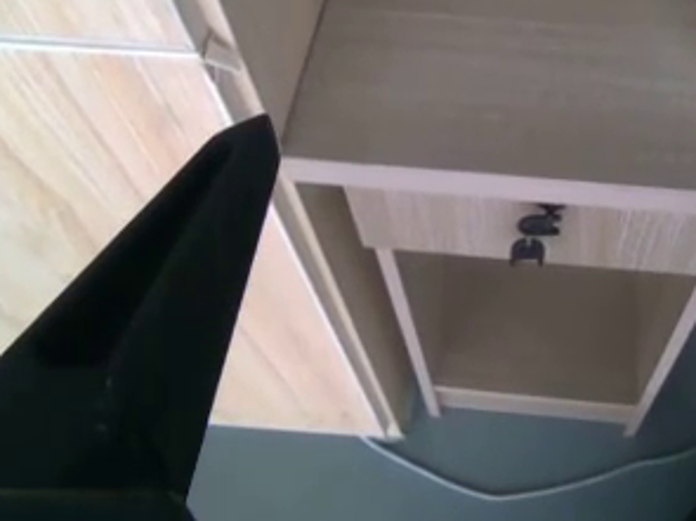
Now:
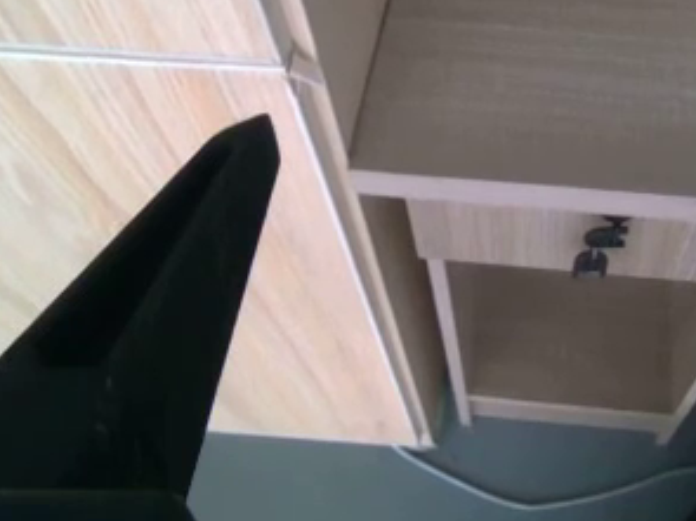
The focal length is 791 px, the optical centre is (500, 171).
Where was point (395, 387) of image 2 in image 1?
[353, 378]
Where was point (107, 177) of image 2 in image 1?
[41, 164]
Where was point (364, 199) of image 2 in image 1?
[301, 187]
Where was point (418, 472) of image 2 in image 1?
[388, 463]
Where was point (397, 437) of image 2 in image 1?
[363, 428]
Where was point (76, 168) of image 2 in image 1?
[9, 155]
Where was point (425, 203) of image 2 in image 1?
[364, 192]
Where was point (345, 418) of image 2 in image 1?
[309, 409]
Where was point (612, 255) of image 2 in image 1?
[548, 243]
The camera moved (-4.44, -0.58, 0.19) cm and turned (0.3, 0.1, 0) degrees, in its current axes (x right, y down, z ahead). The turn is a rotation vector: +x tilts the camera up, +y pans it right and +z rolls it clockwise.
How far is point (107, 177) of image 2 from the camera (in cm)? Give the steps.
Match in image 1: (41, 164)
Lens distortion: small
Corrected for the turn = (41, 164) rotated by (-0.3, -0.1, 0) degrees = (39, 168)
Parallax in x = 39 - 107 = -68 px
Pixels from centre = 39 - 500 = -461 px
Depth = (focal length × move right - pixels from centre × move ahead) / parallax = (791 × (-4.44) - (-461) × 0.19) / (-68) = (-3512.04 - (-87.59)) / (-68) = -3424.45 / (-68) = 50.4 cm
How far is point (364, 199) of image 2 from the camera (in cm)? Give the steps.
Match in image 1: (301, 187)
Lens distortion: small
Corrected for the turn = (301, 187) rotated by (-0.3, -0.1, 0) degrees = (300, 191)
Parallax in x = 300 - 364 = -64 px
Pixels from centre = 300 - 500 = -200 px
Depth = (focal length × move right - pixels from centre × move ahead) / parallax = (791 × (-4.44) - (-200) × 0.19) / (-64) = (-3512.04 - (-38)) / (-64) = -3474.04 / (-64) = 54.3 cm
